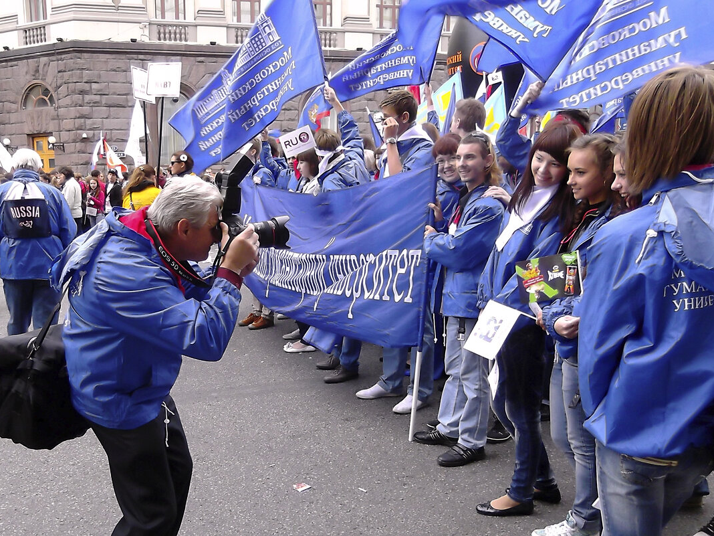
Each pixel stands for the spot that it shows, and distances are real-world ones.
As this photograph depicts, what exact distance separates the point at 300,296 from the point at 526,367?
2.76 meters

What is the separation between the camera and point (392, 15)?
2522 cm

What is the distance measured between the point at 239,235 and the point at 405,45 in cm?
345

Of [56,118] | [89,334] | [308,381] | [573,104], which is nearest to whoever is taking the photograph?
[89,334]

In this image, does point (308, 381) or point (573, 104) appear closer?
point (573, 104)

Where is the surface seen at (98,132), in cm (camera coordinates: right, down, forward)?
(-814, -428, 2141)

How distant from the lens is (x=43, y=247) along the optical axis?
604cm

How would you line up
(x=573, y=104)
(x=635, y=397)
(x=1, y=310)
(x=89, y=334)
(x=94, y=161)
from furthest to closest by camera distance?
(x=94, y=161), (x=1, y=310), (x=573, y=104), (x=89, y=334), (x=635, y=397)

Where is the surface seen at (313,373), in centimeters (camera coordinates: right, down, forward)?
(-38, 92, 595)

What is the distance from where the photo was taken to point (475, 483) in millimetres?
3767

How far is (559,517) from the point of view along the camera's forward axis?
11.0 feet

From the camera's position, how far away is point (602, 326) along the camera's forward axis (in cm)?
180

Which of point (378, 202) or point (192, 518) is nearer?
point (192, 518)

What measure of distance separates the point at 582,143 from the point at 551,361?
59.7 inches

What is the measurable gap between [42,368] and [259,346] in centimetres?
459

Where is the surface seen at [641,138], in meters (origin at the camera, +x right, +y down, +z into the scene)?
(0.75, -0.34, 1.81)

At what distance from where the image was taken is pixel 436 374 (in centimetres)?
582

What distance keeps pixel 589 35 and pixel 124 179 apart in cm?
1212

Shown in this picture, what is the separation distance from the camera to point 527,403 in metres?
3.19

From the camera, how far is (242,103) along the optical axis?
5681 millimetres

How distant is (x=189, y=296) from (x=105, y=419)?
1.76 feet

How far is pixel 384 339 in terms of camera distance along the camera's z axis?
4459mm

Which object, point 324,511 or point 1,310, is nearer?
point 324,511
